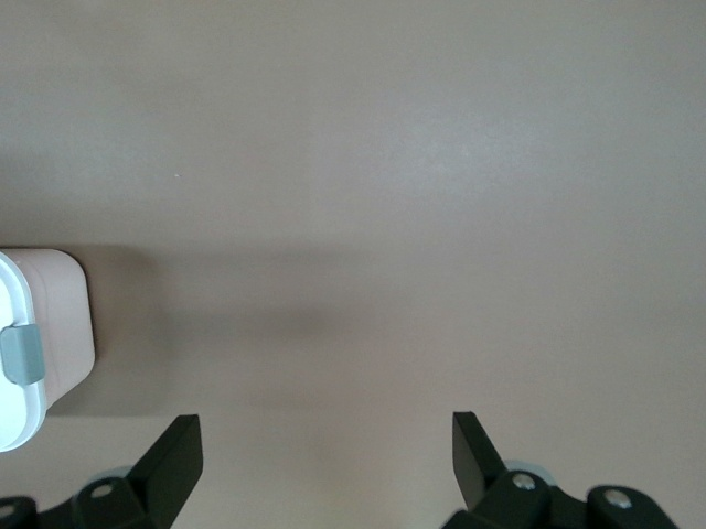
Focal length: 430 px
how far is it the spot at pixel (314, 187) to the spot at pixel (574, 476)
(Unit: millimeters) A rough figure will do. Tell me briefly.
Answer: About 546 millimeters, straight-line.
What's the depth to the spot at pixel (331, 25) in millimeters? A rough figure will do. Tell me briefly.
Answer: About 519 millimeters.
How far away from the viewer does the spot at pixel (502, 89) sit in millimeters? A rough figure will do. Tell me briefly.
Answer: About 521 millimeters.
